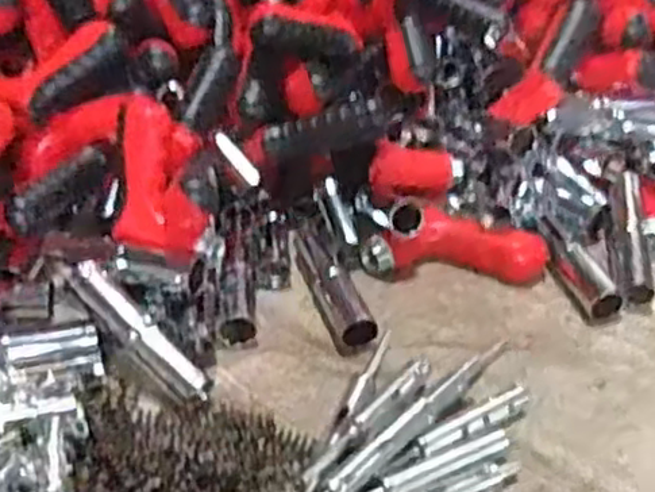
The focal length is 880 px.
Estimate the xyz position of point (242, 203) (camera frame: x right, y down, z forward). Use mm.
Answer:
(-71, -36, 735)

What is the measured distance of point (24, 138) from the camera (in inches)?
27.53

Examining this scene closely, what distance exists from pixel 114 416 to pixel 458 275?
29.4cm

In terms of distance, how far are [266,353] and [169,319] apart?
7.3cm

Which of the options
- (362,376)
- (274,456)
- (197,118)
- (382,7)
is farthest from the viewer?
(382,7)

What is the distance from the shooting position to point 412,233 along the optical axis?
68.6 cm

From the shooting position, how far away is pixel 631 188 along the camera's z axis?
0.738 metres

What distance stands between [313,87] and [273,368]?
24.8 centimetres

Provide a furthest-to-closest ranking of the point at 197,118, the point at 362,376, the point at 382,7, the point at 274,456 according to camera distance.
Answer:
the point at 382,7 → the point at 197,118 → the point at 362,376 → the point at 274,456

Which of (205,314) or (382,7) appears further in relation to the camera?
(382,7)

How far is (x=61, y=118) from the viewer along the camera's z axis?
2.339 ft

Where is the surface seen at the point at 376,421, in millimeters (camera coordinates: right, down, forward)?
(30, 108, 541)

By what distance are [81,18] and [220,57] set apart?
0.402 feet

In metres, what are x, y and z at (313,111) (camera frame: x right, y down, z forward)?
(-0.011, -0.112, 0.729)

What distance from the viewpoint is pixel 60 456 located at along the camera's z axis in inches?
19.36

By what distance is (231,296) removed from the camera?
0.646m

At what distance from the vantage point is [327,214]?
721 mm

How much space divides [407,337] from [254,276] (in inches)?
4.99

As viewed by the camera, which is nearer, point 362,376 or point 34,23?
point 362,376

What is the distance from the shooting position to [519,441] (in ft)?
1.846

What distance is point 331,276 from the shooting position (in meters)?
0.667

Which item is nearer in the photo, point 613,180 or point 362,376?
point 362,376

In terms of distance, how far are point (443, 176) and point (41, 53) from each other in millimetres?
366
